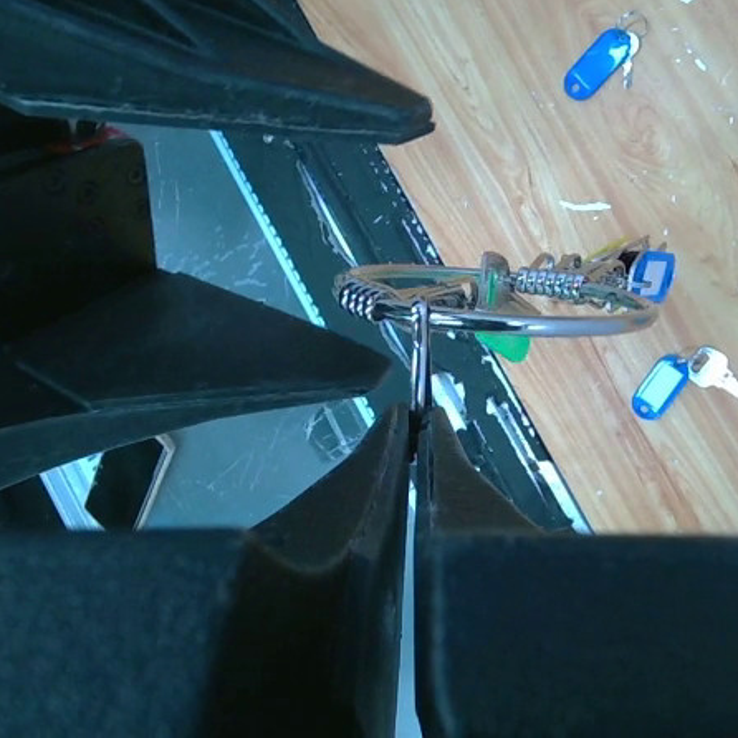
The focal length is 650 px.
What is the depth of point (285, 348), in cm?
15.6
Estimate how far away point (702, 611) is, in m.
0.031
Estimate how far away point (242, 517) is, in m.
0.622
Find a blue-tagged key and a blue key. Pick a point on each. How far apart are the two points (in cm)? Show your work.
Blue-tagged key: pixel (667, 378), depth ≈ 42.2 cm
Blue key: pixel (611, 47), depth ≈ 39.9 cm
Gap across the image ≈ 21.2 cm
Depth gap = 42.2 - 39.9 = 2.3 cm
Straight-line distance = sqrt(gap across the image^2 + depth gap^2) = sqrt(21.2^2 + 2.3^2) = 21.3 cm
